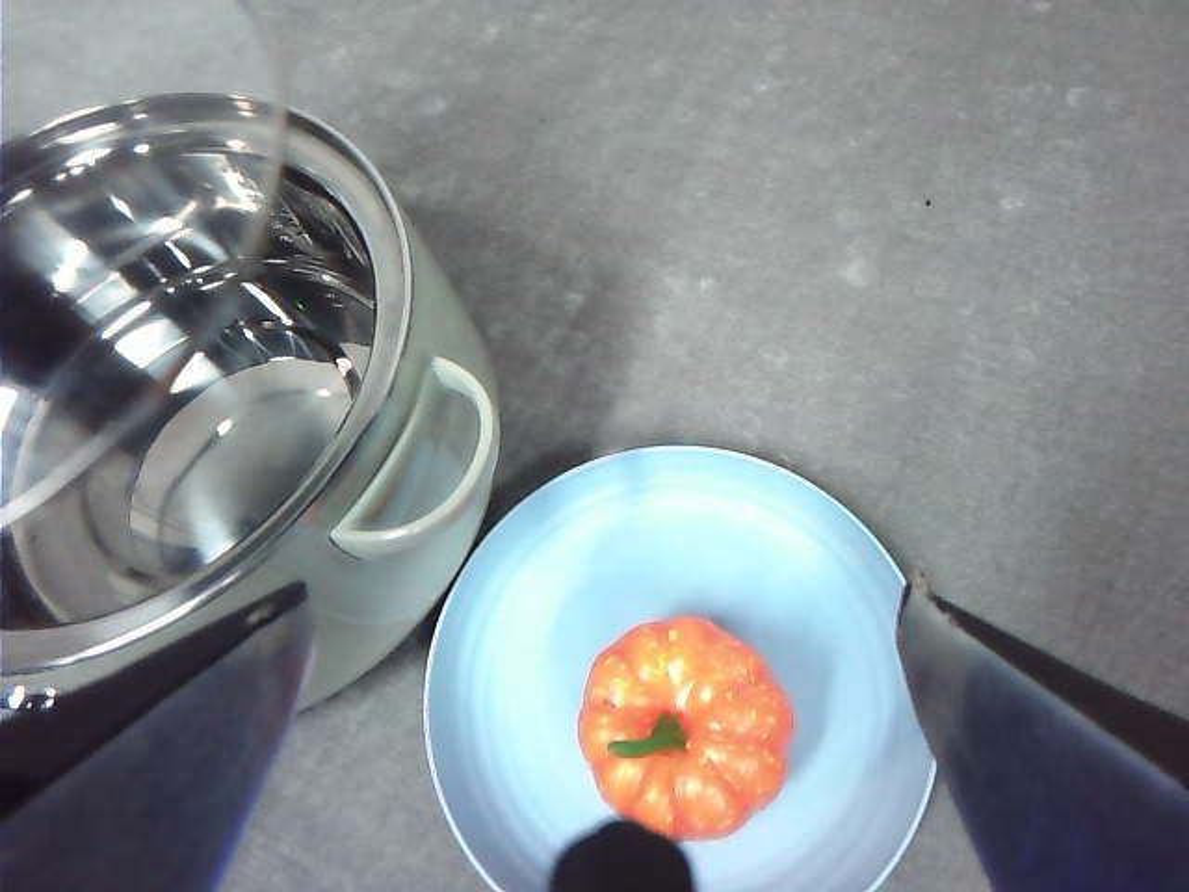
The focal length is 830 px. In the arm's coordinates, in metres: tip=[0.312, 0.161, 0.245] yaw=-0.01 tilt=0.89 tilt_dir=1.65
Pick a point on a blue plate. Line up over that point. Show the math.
Blue plate: pixel (645, 534)
Where the gripper would land: (656, 771)
Error right in the image ~ -0.004 m
Error up in the image ~ 0.106 m
Image right, in the arm's axes = (cos(yaw), sin(yaw)) = (cos(-0.01), sin(-0.01)) = (1.000, -0.010)
Image up, in the arm's axes = (-sin(yaw), cos(yaw)) = (0.010, 1.000)
Move = error right * image right + error up * image up = -0.004 * (1.000, -0.010) + 0.106 * (0.010, 1.000) = (-0.003, 0.106) m
Target = tip + move = (0.312, 0.161) + (-0.003, 0.106) = (0.309, 0.267) m
Distance to move = sqrt((-0.003)**2 + 0.106**2) = 0.106 m
Lined up before moving (within 0.02 m)? 0.106 >= 0.02, so no
